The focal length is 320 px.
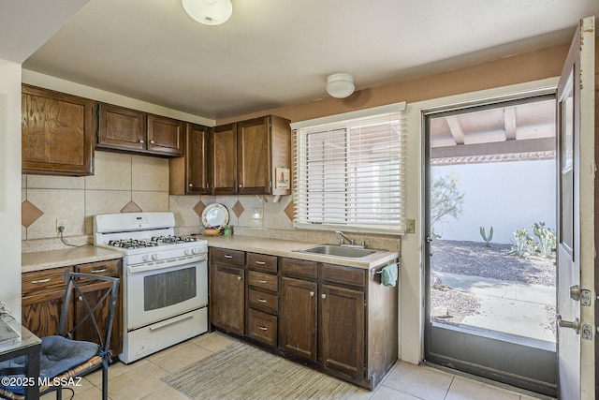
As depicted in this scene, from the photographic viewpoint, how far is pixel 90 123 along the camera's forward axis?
2639 millimetres

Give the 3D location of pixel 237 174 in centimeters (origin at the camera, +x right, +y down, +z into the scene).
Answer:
(-67, -27, 343)

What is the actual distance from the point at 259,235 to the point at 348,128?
1.56 meters

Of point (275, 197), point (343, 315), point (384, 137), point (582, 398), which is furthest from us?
point (275, 197)

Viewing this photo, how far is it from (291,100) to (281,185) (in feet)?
2.86

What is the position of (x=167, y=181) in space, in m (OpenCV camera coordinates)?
(-1.50, -0.21, 3.61)

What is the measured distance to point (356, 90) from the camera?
9.61 feet

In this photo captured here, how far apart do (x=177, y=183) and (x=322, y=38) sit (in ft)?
7.49

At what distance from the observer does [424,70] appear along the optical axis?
2.49m

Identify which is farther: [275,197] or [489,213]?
[275,197]

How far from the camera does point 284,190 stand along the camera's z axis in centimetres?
331

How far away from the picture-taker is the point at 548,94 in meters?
2.14

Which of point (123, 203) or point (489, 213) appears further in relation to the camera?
point (123, 203)

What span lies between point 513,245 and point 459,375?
106cm

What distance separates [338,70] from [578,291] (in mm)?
2065

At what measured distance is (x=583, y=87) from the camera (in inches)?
43.2

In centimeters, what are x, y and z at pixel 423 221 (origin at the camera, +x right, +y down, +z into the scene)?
(103, 18, 264)

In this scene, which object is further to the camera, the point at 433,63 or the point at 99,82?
the point at 99,82

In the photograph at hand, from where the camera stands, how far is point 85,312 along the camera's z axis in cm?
237

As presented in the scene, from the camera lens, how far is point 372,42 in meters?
2.07

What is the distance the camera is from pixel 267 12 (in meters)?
1.73

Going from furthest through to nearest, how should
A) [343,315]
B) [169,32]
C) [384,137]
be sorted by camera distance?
[384,137], [343,315], [169,32]

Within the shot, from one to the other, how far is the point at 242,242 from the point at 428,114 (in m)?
2.06
